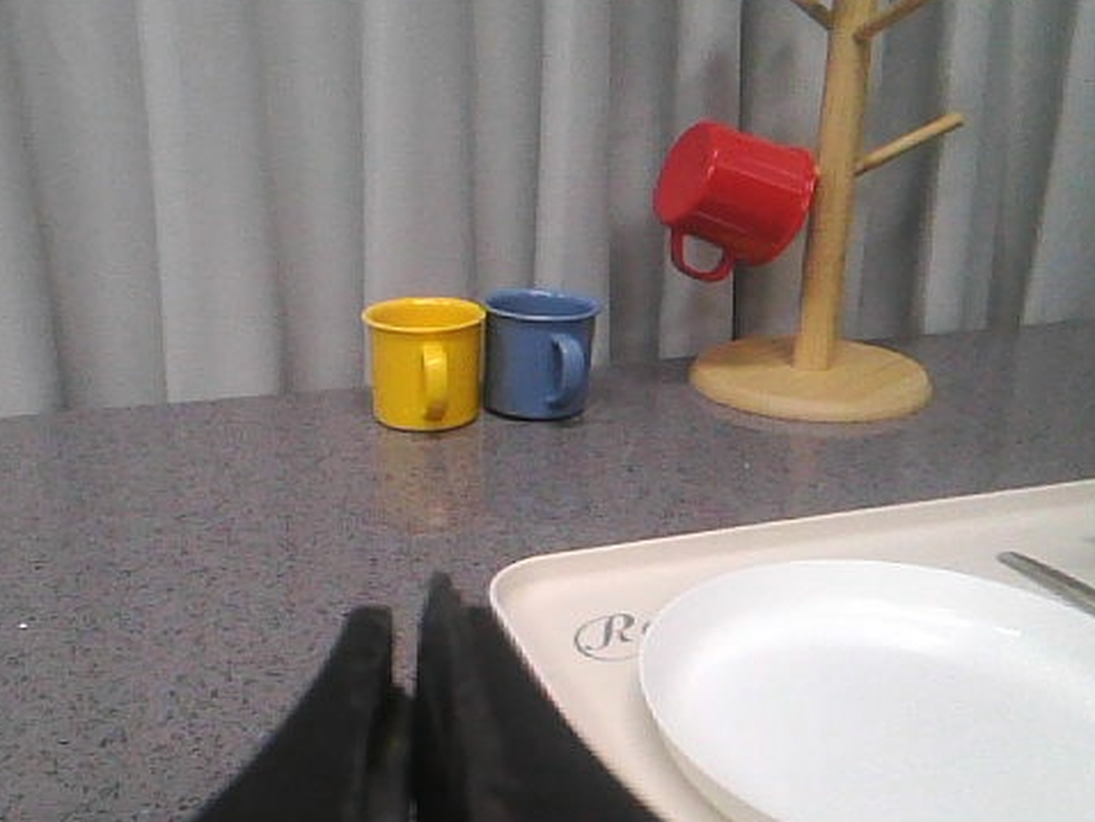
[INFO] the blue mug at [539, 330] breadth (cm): 7
